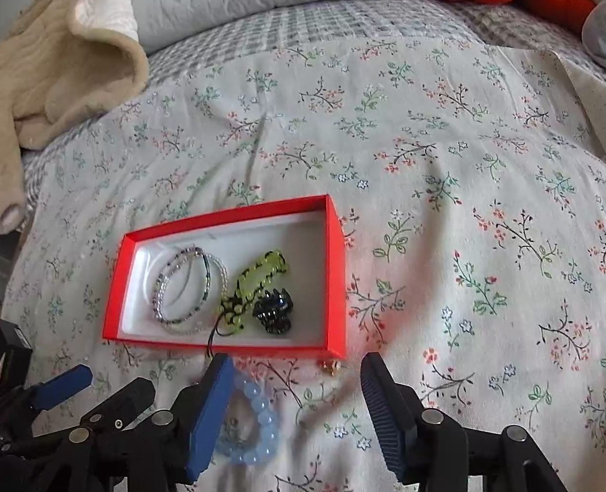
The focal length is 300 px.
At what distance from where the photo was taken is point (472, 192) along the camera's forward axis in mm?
218

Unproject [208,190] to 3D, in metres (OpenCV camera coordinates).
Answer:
(-0.097, -0.059, 0.297)

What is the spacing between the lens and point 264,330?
0.175 m

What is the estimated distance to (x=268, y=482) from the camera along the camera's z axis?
154mm

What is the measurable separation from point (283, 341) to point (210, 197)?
0.603ft

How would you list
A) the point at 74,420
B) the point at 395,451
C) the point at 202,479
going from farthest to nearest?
the point at 74,420 > the point at 202,479 > the point at 395,451

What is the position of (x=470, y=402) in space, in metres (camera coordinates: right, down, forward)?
(0.110, 0.098, 0.152)

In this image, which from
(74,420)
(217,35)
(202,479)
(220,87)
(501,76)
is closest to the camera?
(202,479)

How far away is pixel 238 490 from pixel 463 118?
41.9 cm

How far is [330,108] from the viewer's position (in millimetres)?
339

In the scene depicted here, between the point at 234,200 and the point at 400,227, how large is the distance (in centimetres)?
15.2

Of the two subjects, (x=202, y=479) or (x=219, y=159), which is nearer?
(x=202, y=479)

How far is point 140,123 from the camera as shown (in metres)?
0.403

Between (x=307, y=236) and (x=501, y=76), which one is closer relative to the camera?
(x=307, y=236)

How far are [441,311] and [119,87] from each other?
1.905ft

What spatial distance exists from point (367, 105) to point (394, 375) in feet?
0.978

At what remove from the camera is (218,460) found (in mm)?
176

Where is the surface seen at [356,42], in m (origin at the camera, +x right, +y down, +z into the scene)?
(0.070, -0.276, 0.328)

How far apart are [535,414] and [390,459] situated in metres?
0.158

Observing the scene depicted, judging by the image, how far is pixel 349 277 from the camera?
217 millimetres

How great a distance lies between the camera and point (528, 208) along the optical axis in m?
0.201

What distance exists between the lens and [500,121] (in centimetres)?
27.8

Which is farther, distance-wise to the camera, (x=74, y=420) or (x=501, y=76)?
(x=501, y=76)
